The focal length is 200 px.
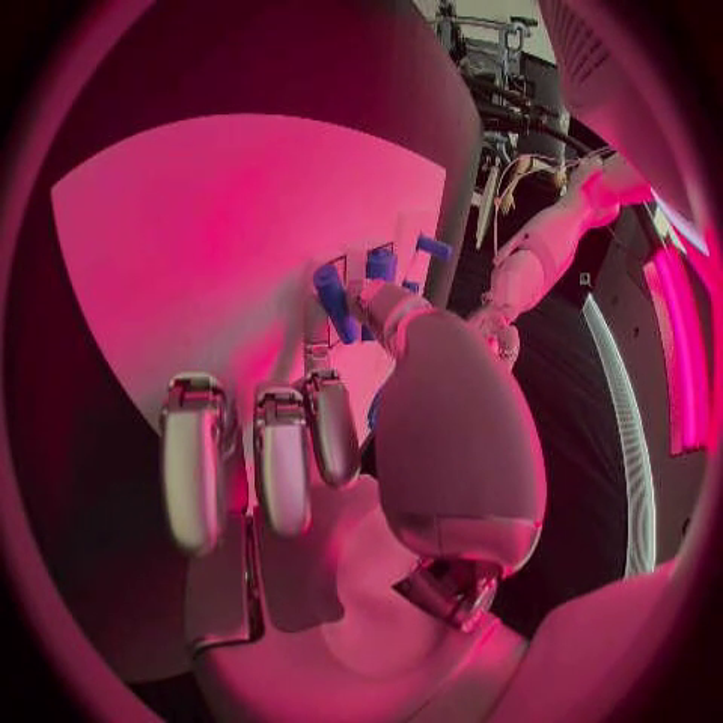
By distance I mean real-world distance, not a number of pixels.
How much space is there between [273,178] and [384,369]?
27.2 cm

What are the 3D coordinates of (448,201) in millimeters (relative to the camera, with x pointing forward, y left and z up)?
(313, -170, 237)

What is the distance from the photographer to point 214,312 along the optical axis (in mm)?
81

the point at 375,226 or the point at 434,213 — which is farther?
the point at 434,213

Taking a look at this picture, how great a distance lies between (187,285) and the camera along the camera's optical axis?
0.217 feet

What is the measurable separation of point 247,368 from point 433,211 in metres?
0.29

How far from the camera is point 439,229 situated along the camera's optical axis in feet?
1.06

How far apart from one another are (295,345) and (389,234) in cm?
12.5

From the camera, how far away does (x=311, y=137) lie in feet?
0.27

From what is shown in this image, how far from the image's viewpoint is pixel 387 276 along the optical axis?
0.481 feet

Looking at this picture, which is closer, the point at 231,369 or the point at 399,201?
the point at 231,369

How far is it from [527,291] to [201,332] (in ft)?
1.52

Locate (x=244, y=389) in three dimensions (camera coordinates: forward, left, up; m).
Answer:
(0.112, 0.068, -0.014)

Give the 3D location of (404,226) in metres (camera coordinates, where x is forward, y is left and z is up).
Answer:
(0.202, -0.053, 0.117)

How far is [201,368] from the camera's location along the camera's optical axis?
84mm

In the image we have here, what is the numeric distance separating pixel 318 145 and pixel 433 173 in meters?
0.20

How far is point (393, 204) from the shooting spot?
16.9 centimetres

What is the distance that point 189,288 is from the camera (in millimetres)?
67

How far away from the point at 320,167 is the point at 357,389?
204mm

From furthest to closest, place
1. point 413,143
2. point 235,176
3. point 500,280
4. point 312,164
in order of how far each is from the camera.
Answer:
point 500,280 > point 413,143 > point 312,164 > point 235,176

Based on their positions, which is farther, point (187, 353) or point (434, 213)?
point (434, 213)

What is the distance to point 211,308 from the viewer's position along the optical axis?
0.260 ft

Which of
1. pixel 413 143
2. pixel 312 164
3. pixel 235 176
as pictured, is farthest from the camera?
pixel 413 143
